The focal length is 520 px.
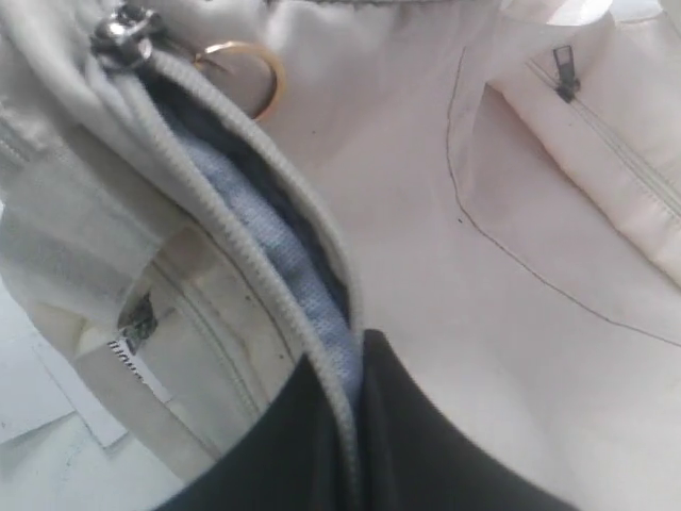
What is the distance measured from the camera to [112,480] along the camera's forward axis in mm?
284

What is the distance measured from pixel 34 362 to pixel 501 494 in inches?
11.72

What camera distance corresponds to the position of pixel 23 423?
0.284 m

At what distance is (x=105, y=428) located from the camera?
0.287m

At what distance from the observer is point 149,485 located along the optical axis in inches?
11.19

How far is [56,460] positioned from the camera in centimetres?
28.3

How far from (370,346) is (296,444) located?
0.036 meters

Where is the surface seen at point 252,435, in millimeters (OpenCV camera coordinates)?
(-13, 30, 78)

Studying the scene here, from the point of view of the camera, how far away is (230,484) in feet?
0.212

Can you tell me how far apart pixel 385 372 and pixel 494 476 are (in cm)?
3.4

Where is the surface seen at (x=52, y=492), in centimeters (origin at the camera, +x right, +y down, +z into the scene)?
(-15.2, 13.7, 28.0)

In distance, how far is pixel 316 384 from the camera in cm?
9.2

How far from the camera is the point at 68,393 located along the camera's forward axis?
287 millimetres

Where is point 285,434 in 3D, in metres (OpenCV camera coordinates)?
(-0.008, 0.029, 0.077)

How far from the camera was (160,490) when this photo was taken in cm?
28.4

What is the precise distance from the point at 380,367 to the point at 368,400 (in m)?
0.011

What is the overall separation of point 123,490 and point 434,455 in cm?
27.0
